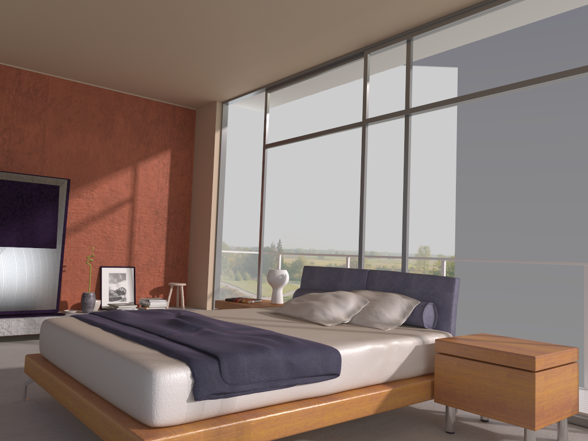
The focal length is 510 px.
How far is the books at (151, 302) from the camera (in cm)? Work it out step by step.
Edge pixels: (139, 301), (167, 302)
True span: about 36.6 cm
Span in the image = sqrt((167 - 139)^2 + (302 - 301)^2) = 28 px
Depth = focal length * true span / span in the image = 510 * 36.6 / 28 = 666.6 cm
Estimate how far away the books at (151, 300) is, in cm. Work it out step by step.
Edge pixels: (139, 301), (166, 301)
True span: about 35.8 cm
Span in the image = 166 - 139 = 27 px
Depth = focal length * true span / span in the image = 510 * 35.8 / 27 = 676.2 cm
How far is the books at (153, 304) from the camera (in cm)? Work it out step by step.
Edge pixels: (139, 304), (167, 304)
True span: about 35.4 cm
Span in the image = 167 - 139 = 28 px
Depth = focal length * true span / span in the image = 510 * 35.4 / 28 = 644.8 cm
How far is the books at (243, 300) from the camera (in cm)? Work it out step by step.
Edge pixels: (225, 298), (261, 301)
True span: about 36.8 cm
Span in the image = sqrt((261 - 225)^2 + (301 - 298)^2) = 36 px
Depth = focal length * true span / span in the image = 510 * 36.8 / 36 = 521.3 cm
